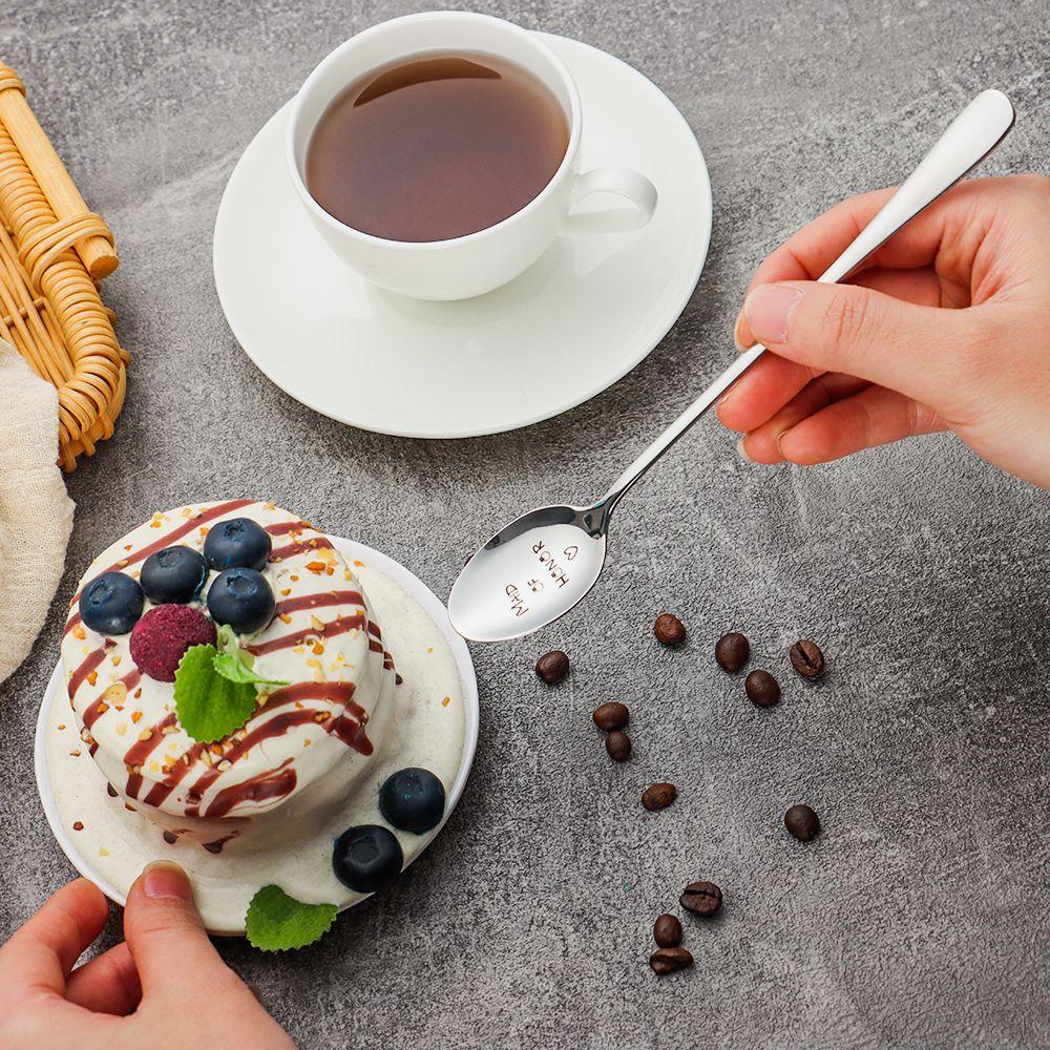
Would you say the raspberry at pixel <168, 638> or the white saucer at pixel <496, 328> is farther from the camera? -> the white saucer
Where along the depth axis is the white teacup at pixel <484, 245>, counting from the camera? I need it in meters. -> 0.496 m
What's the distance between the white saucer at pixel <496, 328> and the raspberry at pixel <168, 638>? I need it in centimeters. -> 14.8 cm
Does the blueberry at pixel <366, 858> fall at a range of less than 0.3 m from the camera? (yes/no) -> no
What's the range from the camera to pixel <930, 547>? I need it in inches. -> 21.2 in
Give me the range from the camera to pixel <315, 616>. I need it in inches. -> 18.1 in
